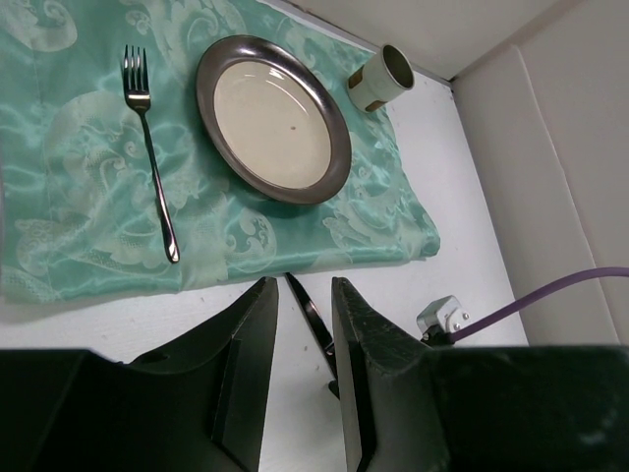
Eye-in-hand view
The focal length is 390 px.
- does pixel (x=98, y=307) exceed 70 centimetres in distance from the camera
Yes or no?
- no
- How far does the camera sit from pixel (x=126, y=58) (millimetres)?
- approximately 370 millimetres
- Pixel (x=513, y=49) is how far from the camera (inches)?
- approximately 33.4 inches
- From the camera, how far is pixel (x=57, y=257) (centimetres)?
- approximately 28.2 centimetres
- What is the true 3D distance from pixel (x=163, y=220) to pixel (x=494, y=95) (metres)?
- approximately 0.829 metres
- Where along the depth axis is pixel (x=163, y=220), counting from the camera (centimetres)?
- approximately 35.5 centimetres
